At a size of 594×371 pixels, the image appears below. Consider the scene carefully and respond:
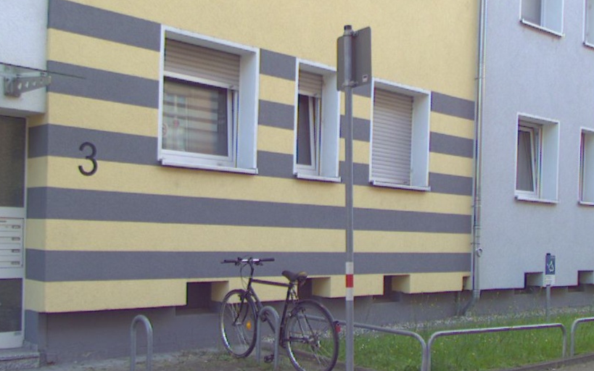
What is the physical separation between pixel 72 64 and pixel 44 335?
2418 mm

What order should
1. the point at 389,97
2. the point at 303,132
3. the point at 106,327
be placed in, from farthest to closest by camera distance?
the point at 389,97
the point at 303,132
the point at 106,327

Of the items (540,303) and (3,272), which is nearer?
(3,272)

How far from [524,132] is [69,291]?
9257mm

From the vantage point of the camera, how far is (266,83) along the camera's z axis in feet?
27.1

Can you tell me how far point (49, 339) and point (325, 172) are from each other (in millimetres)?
4085

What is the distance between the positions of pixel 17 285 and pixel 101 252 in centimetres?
85

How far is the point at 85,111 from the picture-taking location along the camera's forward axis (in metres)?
6.74

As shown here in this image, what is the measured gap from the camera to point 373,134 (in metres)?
9.96

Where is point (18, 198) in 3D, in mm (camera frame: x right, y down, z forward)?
(-2641, 122, 6736)

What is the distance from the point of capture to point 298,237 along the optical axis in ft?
28.3

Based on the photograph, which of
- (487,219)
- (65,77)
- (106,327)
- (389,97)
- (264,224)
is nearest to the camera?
(65,77)

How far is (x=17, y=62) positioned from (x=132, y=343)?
2.59 meters

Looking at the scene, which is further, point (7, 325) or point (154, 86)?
point (154, 86)

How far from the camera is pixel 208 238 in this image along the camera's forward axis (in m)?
7.67

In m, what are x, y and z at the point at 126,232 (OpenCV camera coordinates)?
(-1.69, 0.45, 7.02)

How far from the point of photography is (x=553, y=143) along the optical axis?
12.7 metres

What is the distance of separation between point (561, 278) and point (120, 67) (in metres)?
8.79

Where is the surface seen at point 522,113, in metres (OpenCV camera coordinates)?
(3.74, -1.14, 12.24)

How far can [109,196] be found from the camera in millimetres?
6879

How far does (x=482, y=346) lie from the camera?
25.6ft

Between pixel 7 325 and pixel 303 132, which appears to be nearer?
pixel 7 325

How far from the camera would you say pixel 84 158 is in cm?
673
